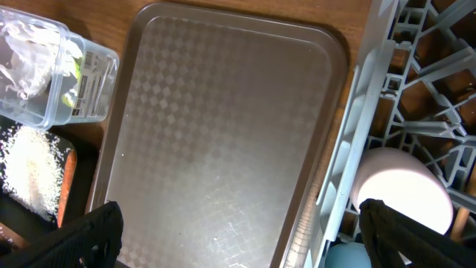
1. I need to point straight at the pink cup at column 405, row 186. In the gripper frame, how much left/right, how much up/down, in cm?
Right 12.0 cm, down 3.3 cm
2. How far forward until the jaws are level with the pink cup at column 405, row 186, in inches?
2.6 in
